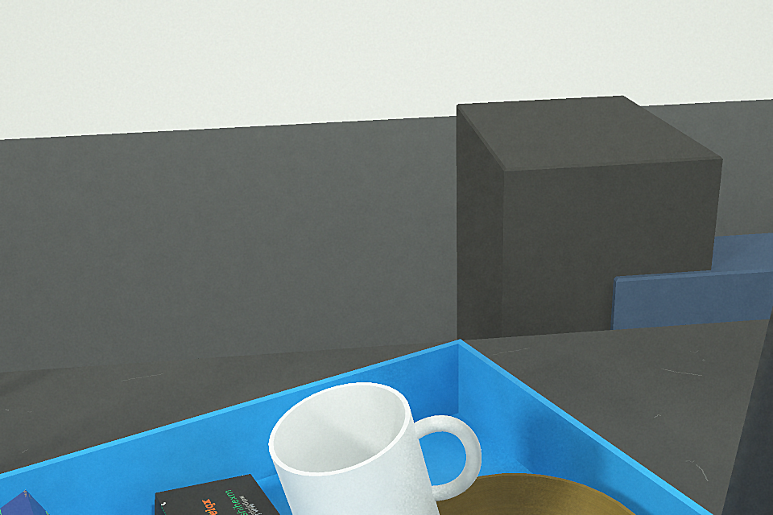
**Question:** Give the depth of the mug located at <352, 439> relative to the camera.
**Answer:** About 626 mm.

**Question:** Do you think the spot at <117, 435> or the spot at <220, 279> is closer to the camera?
**Answer:** It's the spot at <117, 435>.

**Question:** Depth reading at the spot at <266, 253>?
**Answer:** It's 3112 mm away.

**Question:** For this image, determine the depth of the spot at <373, 371>.
**Answer:** 788 mm, roughly.

**Question:** What's the distance from my viewpoint to the spot at <6, 327>?
**Answer:** Close to 2637 mm.

**Question:** What's the distance to the spot at <74, 456> from the camera position?
**Answer:** The depth is 678 mm.

**Question:** how about the spot at <111, 484>, is it farther than 300 mm from the camera
Write 1 for yes and 0 for no.
**Answer:** 1

